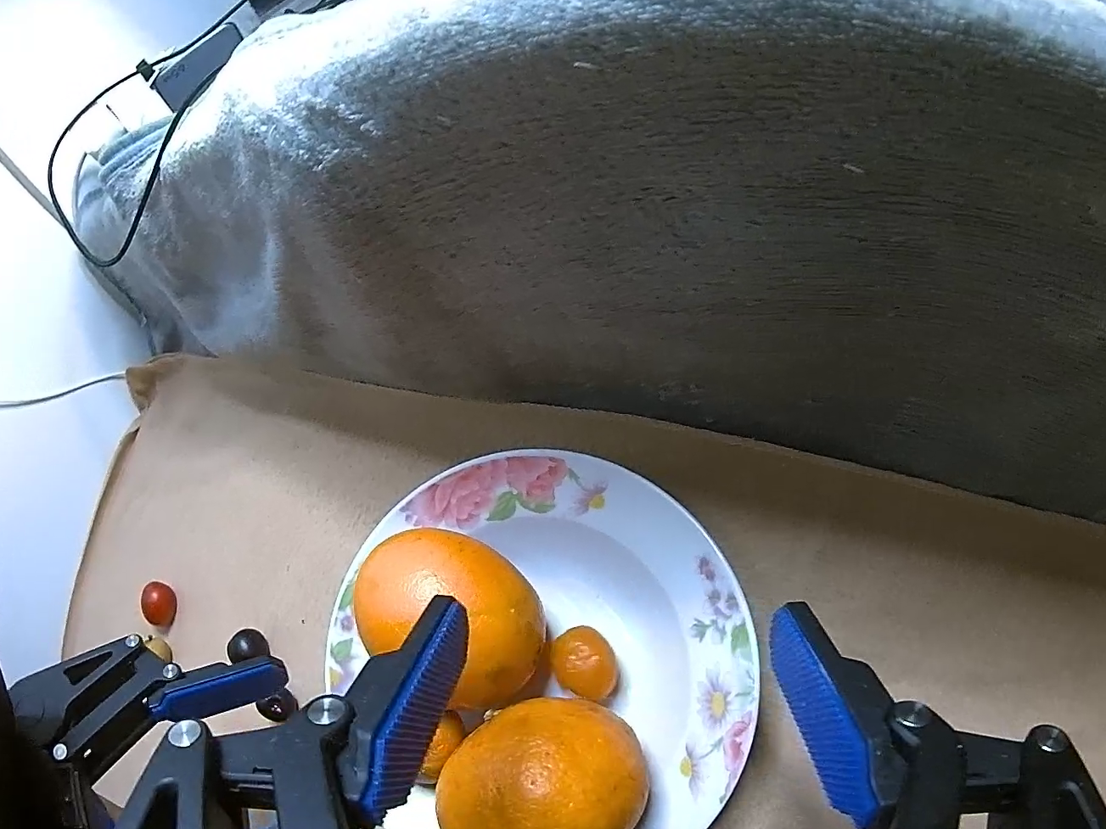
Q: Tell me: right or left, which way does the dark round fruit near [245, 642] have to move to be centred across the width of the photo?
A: right
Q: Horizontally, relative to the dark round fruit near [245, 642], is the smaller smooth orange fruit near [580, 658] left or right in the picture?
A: right
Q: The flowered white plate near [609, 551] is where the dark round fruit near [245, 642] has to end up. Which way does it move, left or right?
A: right
